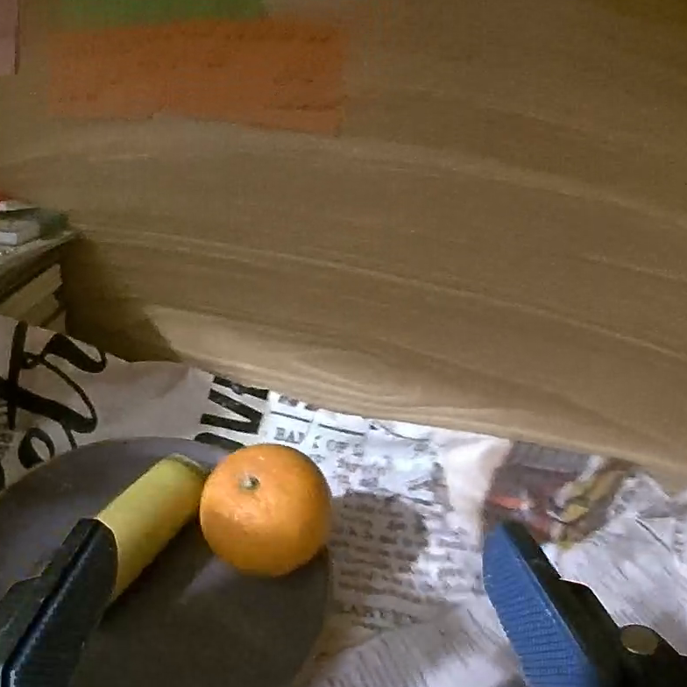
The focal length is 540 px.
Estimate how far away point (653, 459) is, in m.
0.316
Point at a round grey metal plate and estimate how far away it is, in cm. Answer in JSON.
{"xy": [198, 646], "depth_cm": 23.4}
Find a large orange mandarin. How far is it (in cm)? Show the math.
Position in the image: (266, 504)
Endpoints: (200, 510), (331, 510)
Size in pixels = 331 - 200 = 131 px
Actual size ≈ 6.3 cm
Distance from the camera = focal length · actual size / size in pixels = 540 · 6.3 / 131 = 26.0 cm
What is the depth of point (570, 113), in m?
0.228
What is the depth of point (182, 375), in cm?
37.9
